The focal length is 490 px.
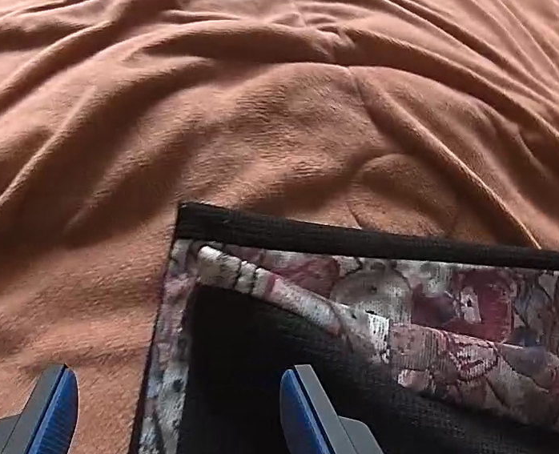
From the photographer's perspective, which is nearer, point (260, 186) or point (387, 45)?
point (260, 186)

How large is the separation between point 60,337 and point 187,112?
4.62 inches

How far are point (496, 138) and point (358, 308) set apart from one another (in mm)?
132

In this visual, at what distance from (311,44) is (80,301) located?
7.45 inches

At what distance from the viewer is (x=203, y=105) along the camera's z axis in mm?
228

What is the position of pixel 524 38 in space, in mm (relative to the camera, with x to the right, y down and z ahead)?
(208, -152, 347)

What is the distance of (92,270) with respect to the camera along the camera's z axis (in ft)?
0.60

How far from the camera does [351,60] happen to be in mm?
271

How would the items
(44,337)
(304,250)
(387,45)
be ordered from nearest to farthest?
(44,337), (304,250), (387,45)

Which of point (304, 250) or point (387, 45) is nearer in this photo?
point (304, 250)

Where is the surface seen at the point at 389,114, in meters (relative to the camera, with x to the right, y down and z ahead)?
(0.058, -0.057, 0.244)

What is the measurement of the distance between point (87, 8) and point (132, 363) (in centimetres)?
22.2

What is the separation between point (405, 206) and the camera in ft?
0.75

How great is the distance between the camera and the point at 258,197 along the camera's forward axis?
0.701ft

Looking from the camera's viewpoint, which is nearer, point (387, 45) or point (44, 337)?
point (44, 337)

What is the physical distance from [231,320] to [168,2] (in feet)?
0.70

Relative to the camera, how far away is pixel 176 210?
0.20m

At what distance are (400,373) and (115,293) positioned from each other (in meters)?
0.11

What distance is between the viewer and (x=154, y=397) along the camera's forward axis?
16.1cm

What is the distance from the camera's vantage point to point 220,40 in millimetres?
253

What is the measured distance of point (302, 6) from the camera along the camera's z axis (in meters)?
0.31

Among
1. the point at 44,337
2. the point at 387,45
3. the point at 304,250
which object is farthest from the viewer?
the point at 387,45

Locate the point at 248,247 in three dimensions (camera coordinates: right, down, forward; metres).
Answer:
(-0.012, 0.008, 0.193)
